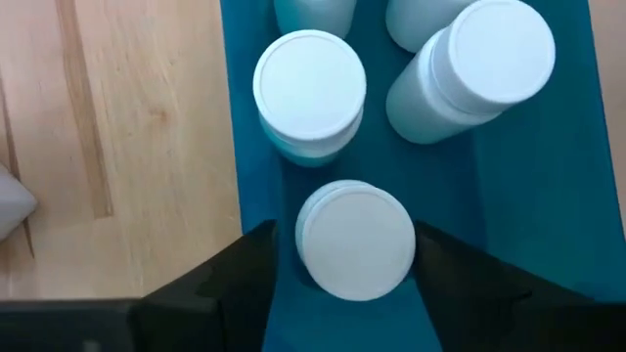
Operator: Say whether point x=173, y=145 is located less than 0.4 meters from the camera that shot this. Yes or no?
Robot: Yes
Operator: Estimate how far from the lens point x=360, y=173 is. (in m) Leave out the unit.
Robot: 0.168
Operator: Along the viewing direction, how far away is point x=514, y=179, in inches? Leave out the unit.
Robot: 6.4
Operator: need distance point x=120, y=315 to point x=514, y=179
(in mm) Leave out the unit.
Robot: 178
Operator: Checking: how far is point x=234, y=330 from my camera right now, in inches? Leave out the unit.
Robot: 2.6
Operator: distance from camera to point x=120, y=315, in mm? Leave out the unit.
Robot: 35
